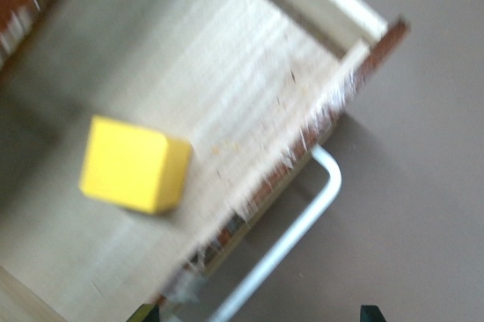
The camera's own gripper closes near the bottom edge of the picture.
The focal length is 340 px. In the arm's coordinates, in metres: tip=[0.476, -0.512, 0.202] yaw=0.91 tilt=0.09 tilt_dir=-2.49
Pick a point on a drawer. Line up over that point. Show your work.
Drawer: at (261, 104)
Spot straight below the gripper: (289, 230)
Gap right in the image: about -0.011 m
Gap up in the image: about 0.118 m
Image right, in the arm's axes = (cos(yaw), sin(yaw)) = (cos(0.91), sin(0.91)) = (0.614, 0.790)
Image up, in the arm's axes = (-sin(yaw), cos(yaw)) = (-0.790, 0.614)
Move = gap right * image right + gap up * image up = -0.011 * (0.614, 0.790) + 0.118 * (-0.790, 0.614) = (-0.100, 0.064) m
Target = tip + move = (0.476, -0.512) + (-0.100, 0.064) = (0.376, -0.448) m
Length of the move = sqrt((-0.100)^2 + 0.064^2) = 0.119 m
Lined up before moving (within 0.02 m)? 0.119 >= 0.02, so no
